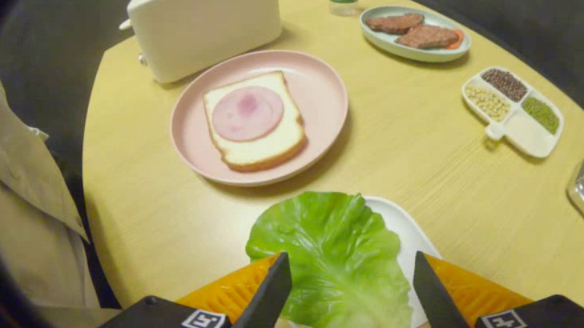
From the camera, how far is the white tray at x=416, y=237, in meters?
0.200
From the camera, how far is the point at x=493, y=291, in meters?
0.075
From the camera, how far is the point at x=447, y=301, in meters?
0.079
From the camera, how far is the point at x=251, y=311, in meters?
0.089
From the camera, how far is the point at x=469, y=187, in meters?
0.233
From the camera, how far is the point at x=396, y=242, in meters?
0.194
